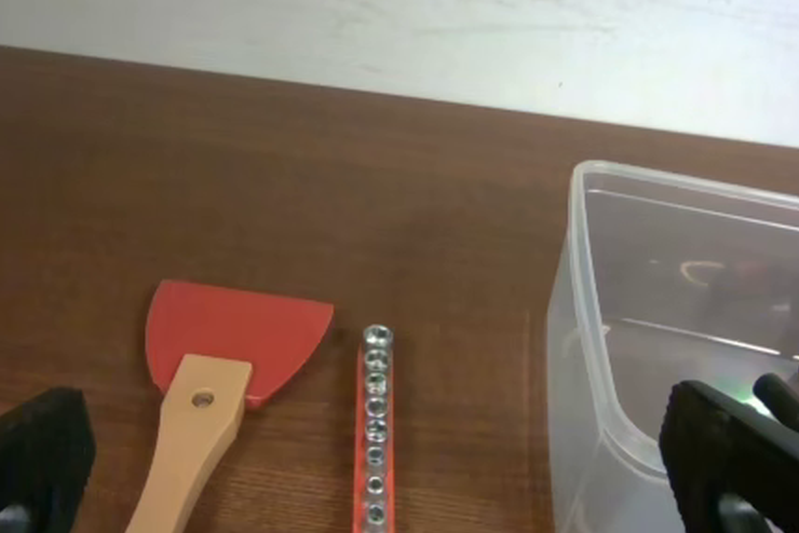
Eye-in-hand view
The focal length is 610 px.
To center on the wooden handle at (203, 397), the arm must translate left.
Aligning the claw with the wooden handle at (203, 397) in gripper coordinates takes 0.080 m to the left and 0.129 m down.
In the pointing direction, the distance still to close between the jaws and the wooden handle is 0.137 m.
